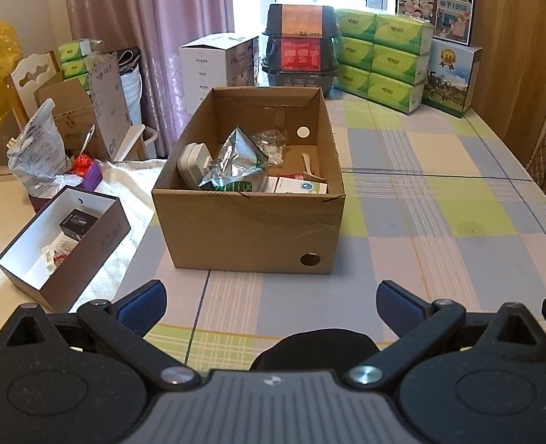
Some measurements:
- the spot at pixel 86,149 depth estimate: 108.2 centimetres
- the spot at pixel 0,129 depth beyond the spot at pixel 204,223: 68.8 centimetres
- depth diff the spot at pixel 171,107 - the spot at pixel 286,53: 101.8 centimetres
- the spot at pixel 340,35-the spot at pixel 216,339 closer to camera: the spot at pixel 216,339
